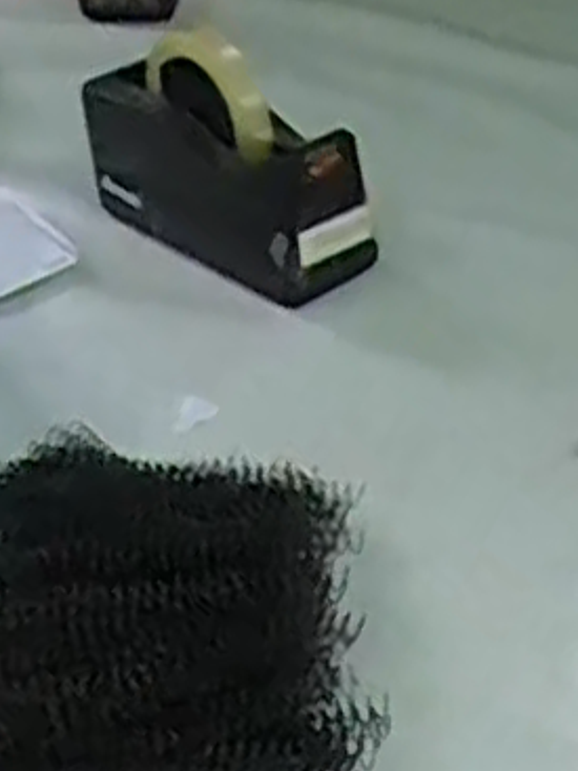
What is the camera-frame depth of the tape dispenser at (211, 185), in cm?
79.6
